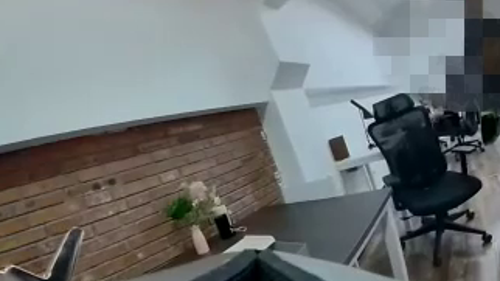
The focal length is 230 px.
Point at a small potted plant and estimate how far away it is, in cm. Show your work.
Location: (190, 207)
Opposite edges: (167, 213), (209, 219)
Size in the image = √((209 - 167)² + (219 - 213)²) = 42 px
Actual size ≈ 18.8 cm
Depth = focal length × actual size / size in the image = 230 × 18.8 / 42 = 103.0 cm
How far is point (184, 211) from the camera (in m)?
0.986
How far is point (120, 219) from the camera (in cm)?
93.6
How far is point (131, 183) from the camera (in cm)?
102.1
